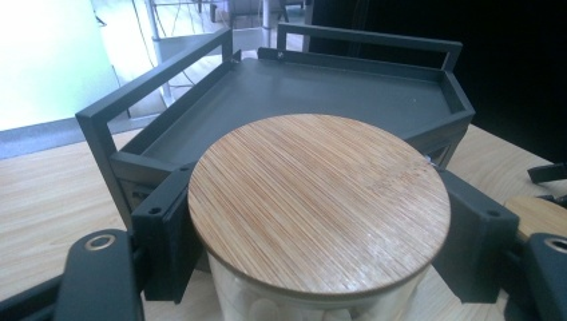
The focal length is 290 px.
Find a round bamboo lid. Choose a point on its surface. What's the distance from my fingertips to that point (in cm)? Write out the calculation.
Where the fingertips would meet: at (307, 180), depth ≈ 11.4 cm
Round bamboo lid: at (320, 210), depth ≈ 6.6 cm
Ahead = object depth - fingertip depth = 6.6 - 11.4 = -4.8 cm
Right of the fingertips ≈ -0.1 cm
Down from the fingertips ≈ 0.4 cm
Total distance = √(ahead² + right² + down²) = √((-4.8)² + (-0.1)² + 0.4²) = 4.8 cm
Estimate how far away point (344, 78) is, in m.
0.366
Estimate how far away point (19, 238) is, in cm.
28.3
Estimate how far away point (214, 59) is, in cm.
253.8
